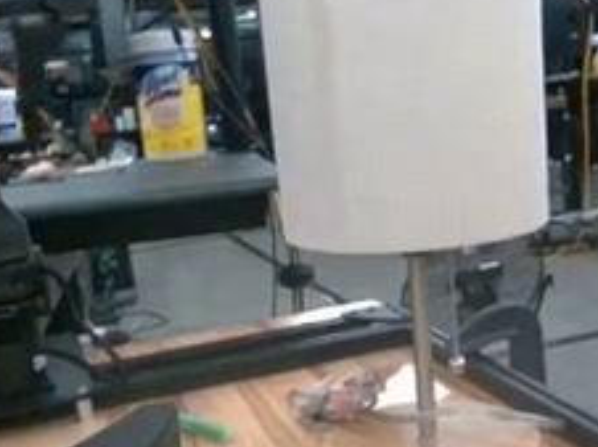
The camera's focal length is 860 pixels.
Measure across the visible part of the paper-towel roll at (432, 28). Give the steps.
Real span ≈ 14.0 cm
Endpoints: (262, 35), (540, 24)
Span in the image = √((540 - 262)² + (35 - 24)²) = 278 px
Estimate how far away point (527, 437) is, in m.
0.535
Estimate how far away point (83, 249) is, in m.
1.039
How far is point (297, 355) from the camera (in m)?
0.825
